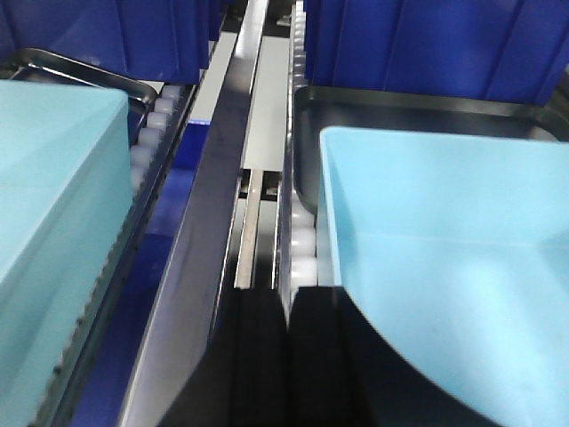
is the point at [444, 87] more distant from the lens than the point at [138, 197] yes
Checking: how far is the point at [109, 150] from the point at [308, 362]? Answer in a sentence. The distance is about 27.5 cm.
Is the camera closer to the point at [109, 150] than to the point at [308, 362]? no
Range to the point at [75, 292]? Answer in a sentence. It's roughly 28.0 cm from the lens.
Let me check the distance from the point at [417, 39] to the point at [75, 292]. Answer in a sentence. That's roughly 45.8 cm.
Which is nearest the camera out of the point at [47, 221] and the point at [417, 39]? Tell me briefly. The point at [47, 221].
How far does the point at [444, 87] sit from the point at [138, 197]? Answer in a sentence. The distance is about 40.0 cm.
